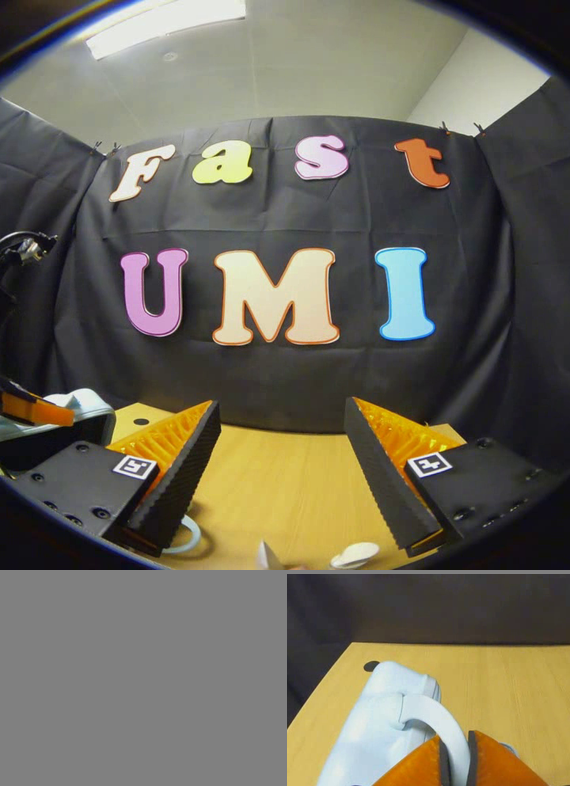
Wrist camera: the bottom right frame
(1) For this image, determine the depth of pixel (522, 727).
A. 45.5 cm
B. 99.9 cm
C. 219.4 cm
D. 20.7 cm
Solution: A. 45.5 cm
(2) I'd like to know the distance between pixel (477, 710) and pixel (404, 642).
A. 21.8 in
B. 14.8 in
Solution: B. 14.8 in
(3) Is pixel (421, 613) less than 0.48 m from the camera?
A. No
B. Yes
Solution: A. No
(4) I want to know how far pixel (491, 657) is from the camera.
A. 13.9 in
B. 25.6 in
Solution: B. 25.6 in
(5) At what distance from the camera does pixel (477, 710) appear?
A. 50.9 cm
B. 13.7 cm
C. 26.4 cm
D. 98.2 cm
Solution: A. 50.9 cm
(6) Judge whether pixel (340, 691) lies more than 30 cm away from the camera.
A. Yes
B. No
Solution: A. Yes
